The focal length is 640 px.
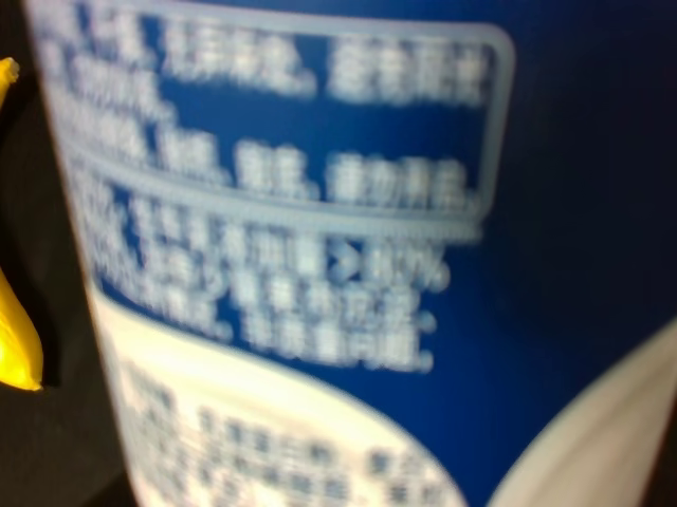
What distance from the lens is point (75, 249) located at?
351 millimetres

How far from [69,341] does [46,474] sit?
0.07 m

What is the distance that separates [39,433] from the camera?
12.64 inches

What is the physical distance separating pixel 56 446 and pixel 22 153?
0.548ft

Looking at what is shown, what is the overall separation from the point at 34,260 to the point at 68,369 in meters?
0.07

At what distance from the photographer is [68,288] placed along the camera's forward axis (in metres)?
0.34

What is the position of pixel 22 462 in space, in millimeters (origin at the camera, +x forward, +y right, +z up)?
(317, -154, -104)

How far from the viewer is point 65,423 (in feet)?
1.05

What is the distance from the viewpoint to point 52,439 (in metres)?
0.32

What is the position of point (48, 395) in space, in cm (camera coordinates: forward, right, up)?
(32.7, -14.6, -7.3)

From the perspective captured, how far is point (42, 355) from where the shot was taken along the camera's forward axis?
1.091ft

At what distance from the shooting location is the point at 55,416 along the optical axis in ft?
1.06

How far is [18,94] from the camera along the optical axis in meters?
0.39

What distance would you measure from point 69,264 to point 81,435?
0.298 ft

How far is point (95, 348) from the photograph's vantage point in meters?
0.33

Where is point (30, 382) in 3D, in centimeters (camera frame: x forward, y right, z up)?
(31.5, -14.9, -6.4)

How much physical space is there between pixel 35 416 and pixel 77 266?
7.9 cm

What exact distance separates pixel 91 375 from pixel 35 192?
11.2 centimetres
